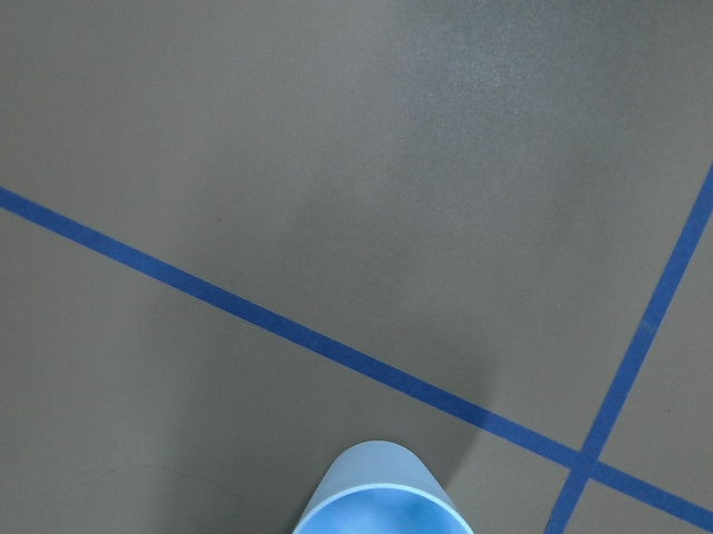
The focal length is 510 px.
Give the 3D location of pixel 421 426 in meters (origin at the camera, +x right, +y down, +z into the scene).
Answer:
(0.034, 0.084, 0.267)

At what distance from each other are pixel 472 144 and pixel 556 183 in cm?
4.7

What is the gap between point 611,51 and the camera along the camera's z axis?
0.26m

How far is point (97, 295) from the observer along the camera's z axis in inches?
10.64

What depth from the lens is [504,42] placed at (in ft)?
0.86

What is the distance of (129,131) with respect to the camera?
0.27 metres

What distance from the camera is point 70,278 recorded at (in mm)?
270

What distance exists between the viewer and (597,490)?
265 mm

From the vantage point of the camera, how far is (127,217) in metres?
0.27

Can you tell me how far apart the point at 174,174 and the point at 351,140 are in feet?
0.31

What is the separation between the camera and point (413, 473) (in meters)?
0.21

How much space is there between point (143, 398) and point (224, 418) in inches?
1.74

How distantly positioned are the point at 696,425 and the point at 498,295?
0.12 m

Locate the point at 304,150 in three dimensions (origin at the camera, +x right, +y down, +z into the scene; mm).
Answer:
(-27, -60, 267)

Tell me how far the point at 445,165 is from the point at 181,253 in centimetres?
14.5

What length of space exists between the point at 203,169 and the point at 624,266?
0.22 meters

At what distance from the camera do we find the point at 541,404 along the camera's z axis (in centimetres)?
26.5

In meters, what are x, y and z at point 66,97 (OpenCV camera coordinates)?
(-0.153, -0.088, 0.269)
